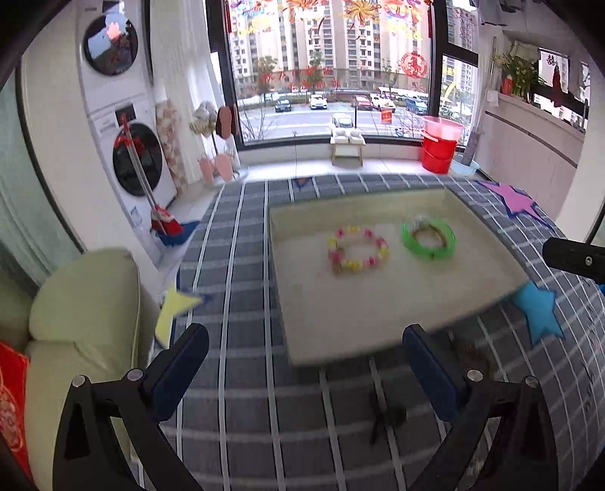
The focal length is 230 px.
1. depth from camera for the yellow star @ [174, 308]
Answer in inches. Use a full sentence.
From the lens, the yellow star @ [174, 308] is about 9.0 inches away.
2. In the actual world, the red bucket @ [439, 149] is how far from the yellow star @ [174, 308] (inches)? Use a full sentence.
As the crow flies, the red bucket @ [439, 149] to the yellow star @ [174, 308] is 78.5 inches.
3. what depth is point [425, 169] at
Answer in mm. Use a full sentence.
Point [425, 169] has a depth from the camera of 1714 millimetres.
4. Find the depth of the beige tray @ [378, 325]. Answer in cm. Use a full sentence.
In camera coordinates, the beige tray @ [378, 325] has a depth of 20.0 centimetres.
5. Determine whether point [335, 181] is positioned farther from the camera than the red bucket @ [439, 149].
no
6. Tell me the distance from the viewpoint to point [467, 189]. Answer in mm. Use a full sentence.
The distance between the lens and point [467, 189] is 381 millimetres.
